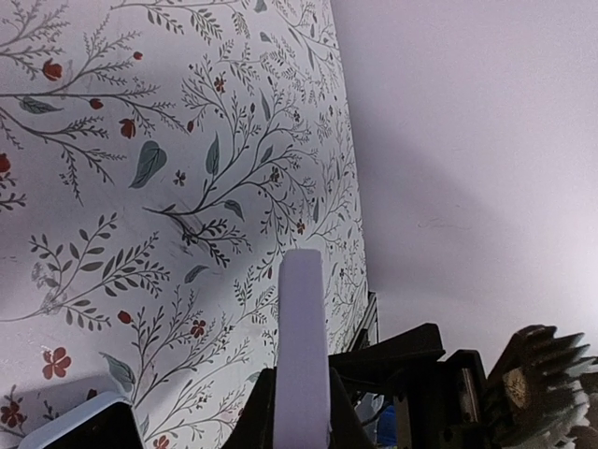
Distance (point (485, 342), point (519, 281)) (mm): 170
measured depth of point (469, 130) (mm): 507
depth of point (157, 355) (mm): 170
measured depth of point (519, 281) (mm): 540
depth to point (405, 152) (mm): 568
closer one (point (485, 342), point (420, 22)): point (420, 22)
